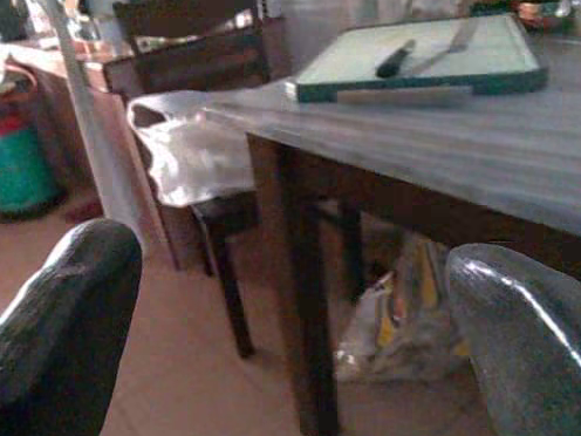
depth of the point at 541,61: 52.2 cm.
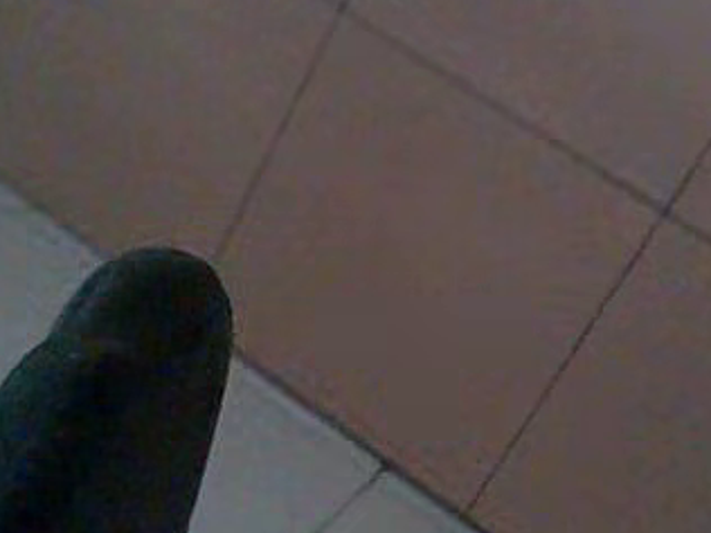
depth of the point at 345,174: 71.8 cm.
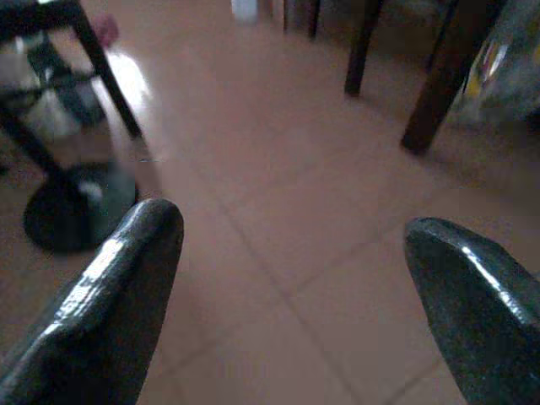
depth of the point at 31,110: 96.0 cm.
